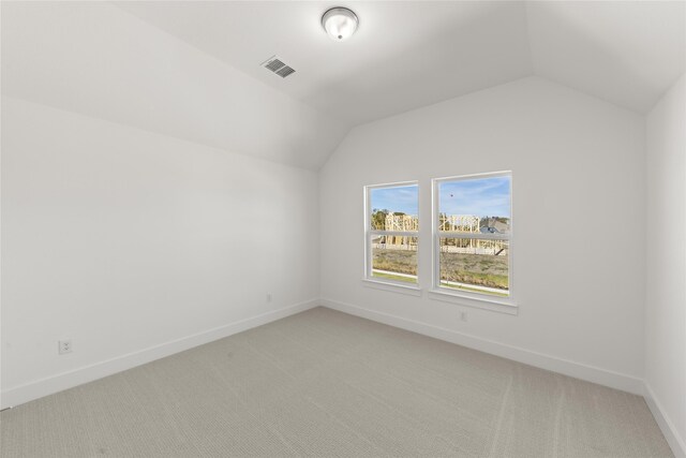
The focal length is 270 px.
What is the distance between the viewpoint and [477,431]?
180 centimetres

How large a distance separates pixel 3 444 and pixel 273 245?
275 cm

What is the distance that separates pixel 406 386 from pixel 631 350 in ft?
6.07

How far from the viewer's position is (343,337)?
3.30m

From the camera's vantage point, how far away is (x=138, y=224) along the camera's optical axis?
2705mm

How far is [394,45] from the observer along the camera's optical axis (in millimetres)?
2221

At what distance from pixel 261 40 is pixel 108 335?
2906 mm

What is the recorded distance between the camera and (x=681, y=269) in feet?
5.29

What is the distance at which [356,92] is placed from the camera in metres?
3.04

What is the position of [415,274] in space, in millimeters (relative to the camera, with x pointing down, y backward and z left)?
(609, -3691, -978)

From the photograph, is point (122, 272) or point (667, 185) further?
point (122, 272)

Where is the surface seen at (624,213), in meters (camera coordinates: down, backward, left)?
(-0.12, -2.25, -2.32)

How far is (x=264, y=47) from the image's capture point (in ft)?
7.35

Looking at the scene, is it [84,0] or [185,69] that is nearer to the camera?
[84,0]

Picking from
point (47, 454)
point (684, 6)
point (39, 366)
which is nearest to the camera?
point (684, 6)

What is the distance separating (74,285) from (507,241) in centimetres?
410

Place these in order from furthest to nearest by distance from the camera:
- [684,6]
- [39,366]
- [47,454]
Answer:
[39,366] → [47,454] → [684,6]

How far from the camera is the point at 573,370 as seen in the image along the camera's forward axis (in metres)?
2.43

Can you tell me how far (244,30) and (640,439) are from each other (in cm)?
385

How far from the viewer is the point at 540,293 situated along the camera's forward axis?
2.62 metres

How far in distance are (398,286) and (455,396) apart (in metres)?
1.57

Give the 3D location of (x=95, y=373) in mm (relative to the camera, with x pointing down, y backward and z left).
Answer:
(1277, -2408, 2180)

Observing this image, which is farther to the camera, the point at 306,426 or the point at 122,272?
the point at 122,272
